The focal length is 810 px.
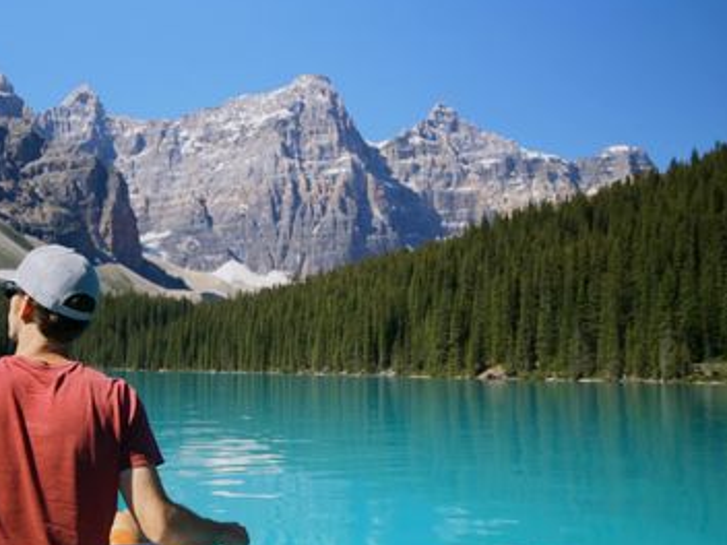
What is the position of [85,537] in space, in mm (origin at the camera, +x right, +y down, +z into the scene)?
(-1237, 1189, 3455)

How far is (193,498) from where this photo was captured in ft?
58.8

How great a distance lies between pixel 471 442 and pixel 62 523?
27.4 meters

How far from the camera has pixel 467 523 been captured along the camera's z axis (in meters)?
16.2

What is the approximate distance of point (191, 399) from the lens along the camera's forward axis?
190ft

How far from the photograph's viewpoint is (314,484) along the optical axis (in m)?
20.1

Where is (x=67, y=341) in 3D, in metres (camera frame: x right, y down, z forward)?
(-1.43, 0.34, 3.75)

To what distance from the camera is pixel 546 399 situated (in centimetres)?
5799

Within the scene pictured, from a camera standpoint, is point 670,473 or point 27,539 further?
point 670,473

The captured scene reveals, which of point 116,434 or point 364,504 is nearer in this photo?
point 116,434

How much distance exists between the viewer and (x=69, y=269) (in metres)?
3.78

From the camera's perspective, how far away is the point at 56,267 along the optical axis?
3768 millimetres

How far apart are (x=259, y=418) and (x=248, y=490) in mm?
22565

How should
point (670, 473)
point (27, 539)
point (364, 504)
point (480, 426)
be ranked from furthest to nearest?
1. point (480, 426)
2. point (670, 473)
3. point (364, 504)
4. point (27, 539)

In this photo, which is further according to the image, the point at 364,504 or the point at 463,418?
the point at 463,418

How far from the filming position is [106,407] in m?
3.41

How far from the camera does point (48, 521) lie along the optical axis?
3.37 meters

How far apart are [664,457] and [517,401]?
1180 inches

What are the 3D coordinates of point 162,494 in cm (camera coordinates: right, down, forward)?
(-93, 103, 364)

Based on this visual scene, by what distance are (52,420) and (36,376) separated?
0.22m

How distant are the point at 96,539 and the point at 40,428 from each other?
1.97 ft

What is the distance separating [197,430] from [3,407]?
31.6m

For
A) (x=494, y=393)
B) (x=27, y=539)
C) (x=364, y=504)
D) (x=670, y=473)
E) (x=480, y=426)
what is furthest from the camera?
(x=494, y=393)
